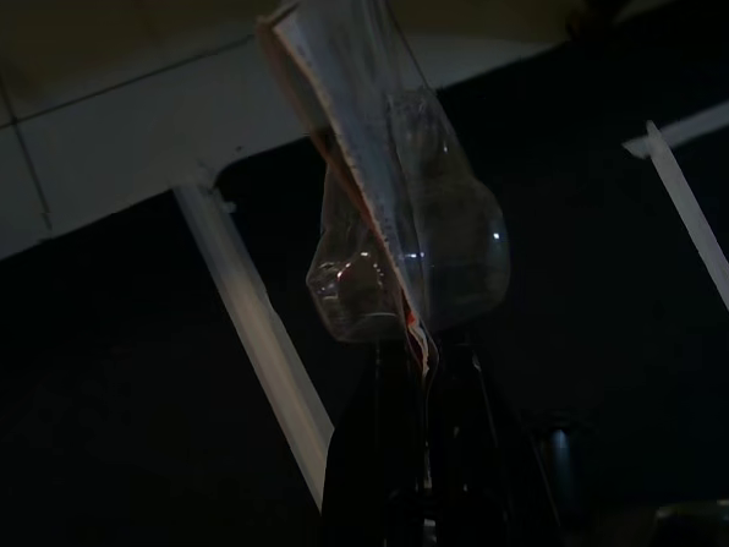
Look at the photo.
Q1. In this image, is the surface at (x=503, y=238) over 5.3 cm away from the camera?
A1. Yes

Q2. Is the surface at (x=229, y=339) nearer than 100 cm to the camera or not?
A2. Yes

Q3. Estimate depth: the surface at (x=245, y=308). A rough figure will do. Tell me briefly.
A3. The surface at (x=245, y=308) sits about 64 cm away.

Q4. is the surface at (x=40, y=490) closer than 140 cm to the camera
A4. Yes

Q5. Report the point-to-point distance between the surface at (x=503, y=238) and the surface at (x=245, y=308). A rough figure will do. Tell me briefly.
A5. About 56 cm.

Q6. Determine whether the surface at (x=247, y=356) is positioned at a distance of less than 110 cm from the camera.
A6. Yes

Q7. What is the distance between the camera and the surface at (x=263, y=457)? A rough figure will do. Tell me briefly.
A7. Depth: 61 cm.

Q8. What is the true 3D distance from the surface at (x=229, y=339) to the surface at (x=247, y=356)? A rough figure will do. Tell me briefly.
A8. About 3 cm, straight-line.

